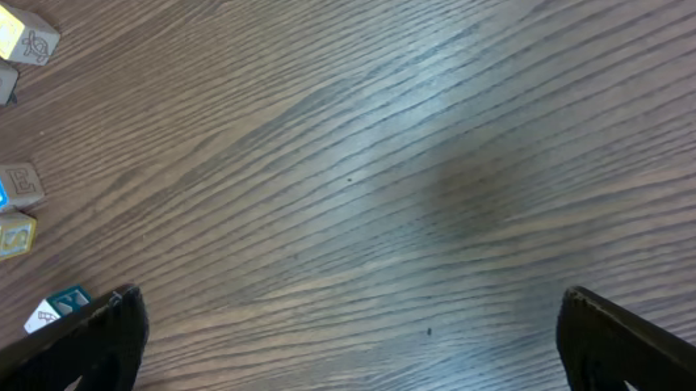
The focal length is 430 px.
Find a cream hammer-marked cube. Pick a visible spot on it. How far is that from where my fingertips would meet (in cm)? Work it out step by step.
Where the fingertips would meet: at (348, 309), depth ≈ 9.5 cm
Cream hammer-marked cube: at (19, 36), depth ≈ 29.5 cm
Ahead = object depth - fingertip depth = 29.5 - 9.5 = 20.0 cm
Right of the fingertips ≈ -23.1 cm
Down from the fingertips ≈ -11.7 cm
Total distance = sqrt(ahead^2 + right^2 + down^2) = sqrt(20.0^2 + (-23.1)^2 + (-11.7)^2) = 32.7 cm
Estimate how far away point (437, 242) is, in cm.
27.0
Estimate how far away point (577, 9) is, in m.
0.246
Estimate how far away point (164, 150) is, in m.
0.309
